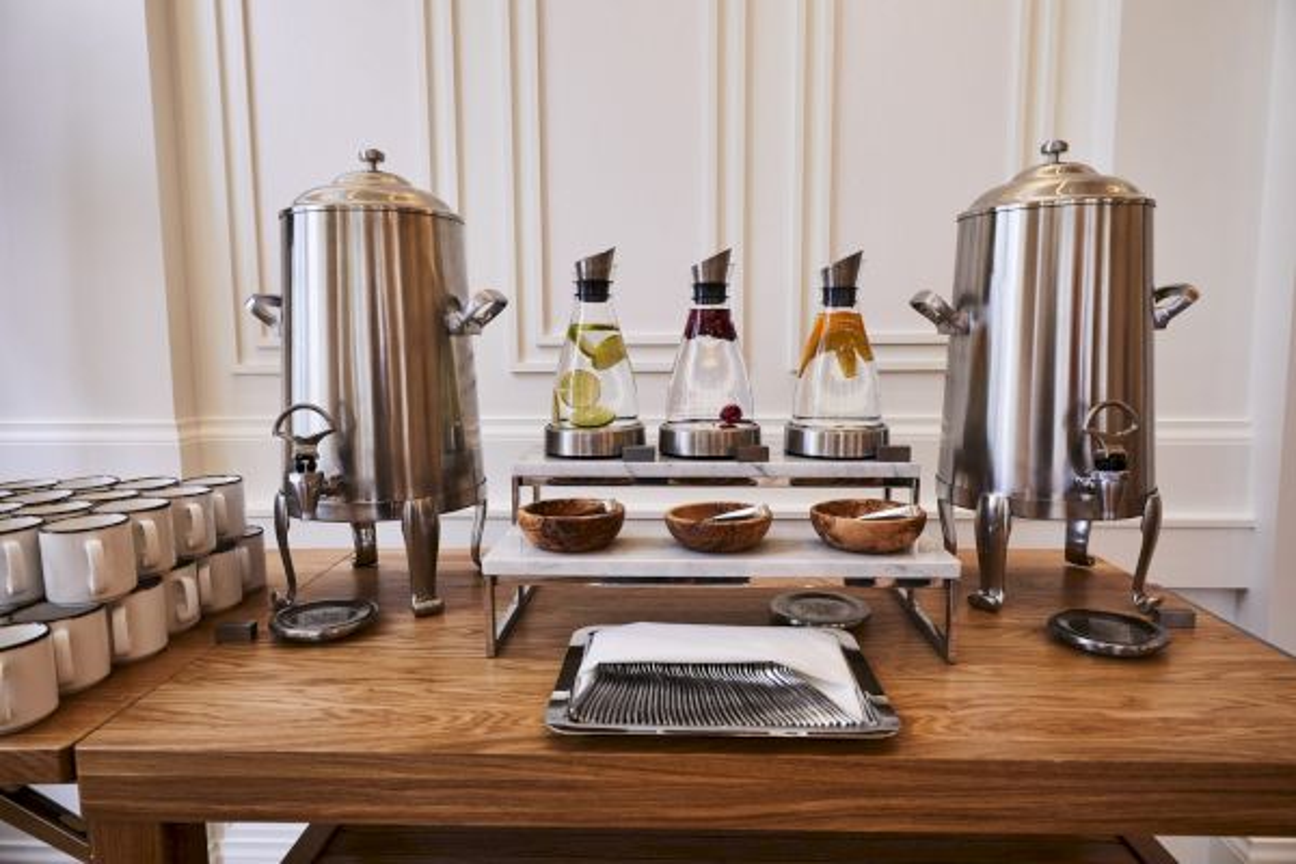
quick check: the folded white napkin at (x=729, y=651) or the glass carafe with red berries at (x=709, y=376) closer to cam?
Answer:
the folded white napkin
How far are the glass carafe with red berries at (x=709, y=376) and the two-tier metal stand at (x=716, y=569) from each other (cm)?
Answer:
roughly 33.4 cm
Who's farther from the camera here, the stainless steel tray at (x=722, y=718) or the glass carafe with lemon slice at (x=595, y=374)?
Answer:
the glass carafe with lemon slice
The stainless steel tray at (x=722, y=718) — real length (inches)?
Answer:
roughly 14.6 in
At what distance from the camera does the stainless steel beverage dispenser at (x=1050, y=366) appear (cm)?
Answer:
roughly 125.6 cm
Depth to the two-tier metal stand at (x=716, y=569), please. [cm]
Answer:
roughly 114.9 cm
